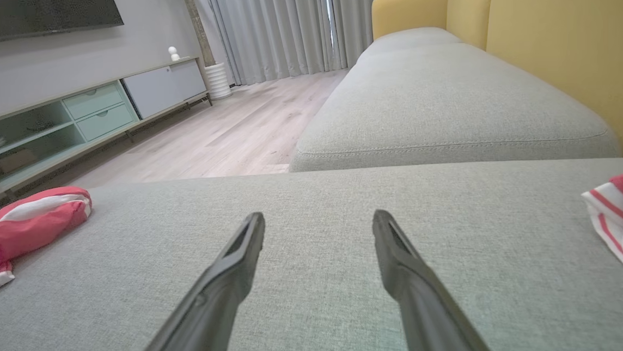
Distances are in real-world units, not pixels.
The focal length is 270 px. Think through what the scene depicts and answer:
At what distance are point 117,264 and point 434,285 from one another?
27.8cm

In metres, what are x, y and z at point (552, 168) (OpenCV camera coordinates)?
(0.250, -0.008, 0.270)

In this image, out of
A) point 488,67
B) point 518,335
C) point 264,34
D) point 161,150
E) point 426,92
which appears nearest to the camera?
point 518,335

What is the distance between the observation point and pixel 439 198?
9.44 inches

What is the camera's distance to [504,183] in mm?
250

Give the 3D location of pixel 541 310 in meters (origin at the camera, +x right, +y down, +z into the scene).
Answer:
(0.123, 0.072, 0.132)

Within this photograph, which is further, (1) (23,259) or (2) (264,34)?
(2) (264,34)

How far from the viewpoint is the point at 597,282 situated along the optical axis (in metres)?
0.140

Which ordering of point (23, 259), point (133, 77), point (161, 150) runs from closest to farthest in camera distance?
point (23, 259) < point (161, 150) < point (133, 77)

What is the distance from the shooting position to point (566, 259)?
0.515 feet

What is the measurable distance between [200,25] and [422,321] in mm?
3610

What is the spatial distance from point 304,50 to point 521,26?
294.0cm

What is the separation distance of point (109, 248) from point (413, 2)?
2657 mm

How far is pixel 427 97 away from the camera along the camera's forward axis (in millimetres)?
550

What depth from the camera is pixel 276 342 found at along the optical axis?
14.5 centimetres

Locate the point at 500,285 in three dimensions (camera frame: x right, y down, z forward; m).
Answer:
(0.112, 0.065, 0.150)

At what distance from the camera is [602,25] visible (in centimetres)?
46.6

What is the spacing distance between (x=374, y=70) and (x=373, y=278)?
863 mm

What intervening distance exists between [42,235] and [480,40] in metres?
1.625

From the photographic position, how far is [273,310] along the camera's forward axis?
0.163 metres

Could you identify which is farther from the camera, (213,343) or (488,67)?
(488,67)

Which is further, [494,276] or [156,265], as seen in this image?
[156,265]

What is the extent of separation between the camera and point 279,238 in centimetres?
22.6
